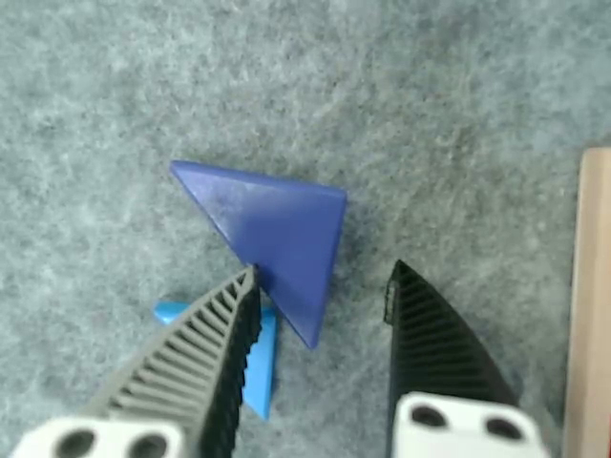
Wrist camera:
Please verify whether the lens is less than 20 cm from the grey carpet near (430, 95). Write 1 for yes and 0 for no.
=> 1
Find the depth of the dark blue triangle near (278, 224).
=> 10.6 cm
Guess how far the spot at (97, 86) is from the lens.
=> 10.6 cm
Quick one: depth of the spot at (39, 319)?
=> 11.7 cm
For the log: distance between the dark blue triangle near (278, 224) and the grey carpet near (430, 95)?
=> 5.0 cm
